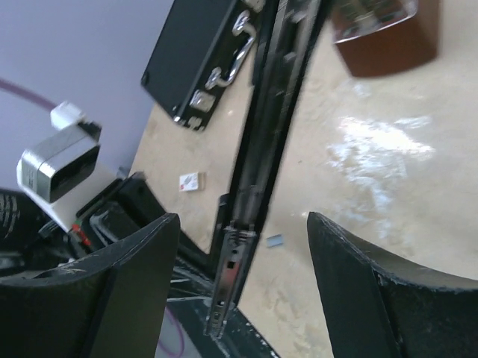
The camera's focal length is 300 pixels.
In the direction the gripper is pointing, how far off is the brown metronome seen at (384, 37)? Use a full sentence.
The approach-axis offset between the TCP and the brown metronome seen at (384, 37) is 20.4 cm.
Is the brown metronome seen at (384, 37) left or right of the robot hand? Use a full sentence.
In this image, the brown metronome seen at (384, 37) sits on the gripper's right.
